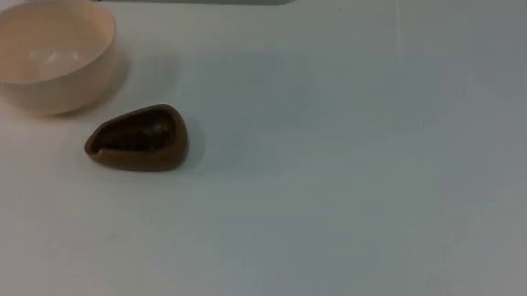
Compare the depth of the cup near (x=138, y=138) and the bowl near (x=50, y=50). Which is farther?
The bowl
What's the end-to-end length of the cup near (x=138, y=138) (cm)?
9.2 cm
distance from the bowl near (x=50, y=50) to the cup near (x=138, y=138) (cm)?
18.7 cm
